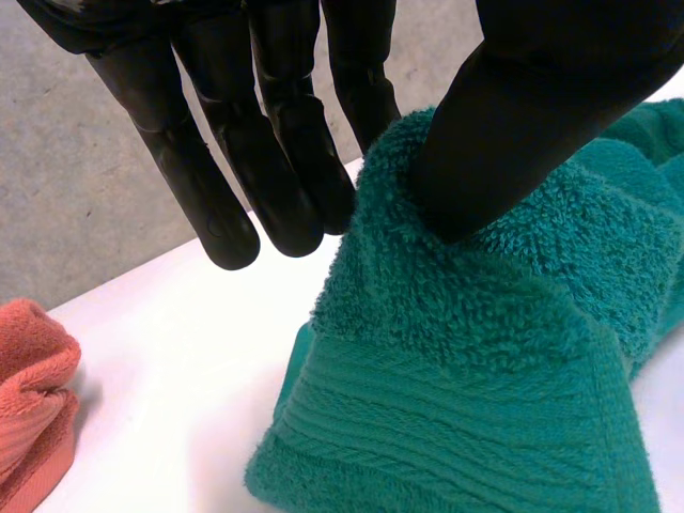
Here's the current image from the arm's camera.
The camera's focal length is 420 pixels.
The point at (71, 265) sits 0.598 m from the camera.
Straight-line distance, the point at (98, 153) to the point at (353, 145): 0.425 m.
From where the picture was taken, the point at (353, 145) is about 0.796 m away.
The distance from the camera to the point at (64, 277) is 0.598 m.
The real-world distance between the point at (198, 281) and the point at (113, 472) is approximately 0.264 m.
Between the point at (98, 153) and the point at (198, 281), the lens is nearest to the point at (198, 281).
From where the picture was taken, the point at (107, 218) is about 0.609 m away.
